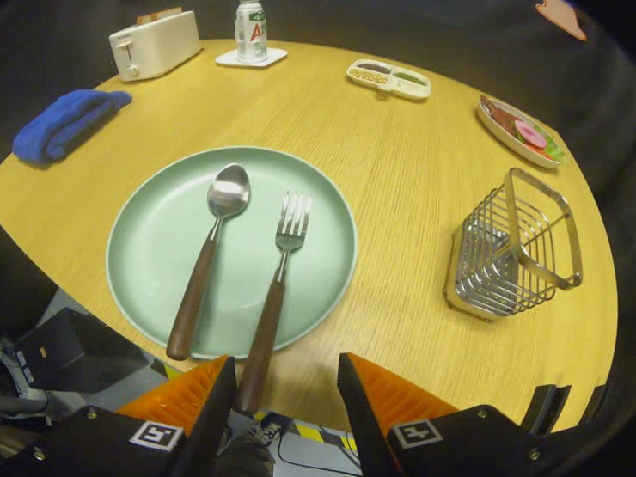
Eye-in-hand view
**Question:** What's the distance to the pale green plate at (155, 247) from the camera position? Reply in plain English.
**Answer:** From where the picture was taken, the pale green plate at (155, 247) is about 21.5 cm away.

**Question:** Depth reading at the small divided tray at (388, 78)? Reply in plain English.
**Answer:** The small divided tray at (388, 78) lies at roughly 43.3 cm from the camera.

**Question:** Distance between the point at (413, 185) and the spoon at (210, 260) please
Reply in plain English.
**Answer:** As the crow flies, the point at (413, 185) to the spoon at (210, 260) is 22.6 cm.

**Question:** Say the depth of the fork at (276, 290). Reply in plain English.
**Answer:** The fork at (276, 290) lies at roughly 19.5 cm from the camera.

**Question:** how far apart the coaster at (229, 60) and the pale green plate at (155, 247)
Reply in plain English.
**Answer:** A straight line from the coaster at (229, 60) to the pale green plate at (155, 247) would be 51.1 cm long.

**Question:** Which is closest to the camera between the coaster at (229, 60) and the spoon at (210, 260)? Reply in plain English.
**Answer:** In the depth comparison of the coaster at (229, 60) and the spoon at (210, 260), the closer one is the spoon.

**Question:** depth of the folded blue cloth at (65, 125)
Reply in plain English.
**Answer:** Along the camera's viewing axis, the folded blue cloth at (65, 125) is 25.3 cm out.

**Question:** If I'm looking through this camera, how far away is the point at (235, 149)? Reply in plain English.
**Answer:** Judging by eye, the point at (235, 149) is 26.3 cm from the camera.

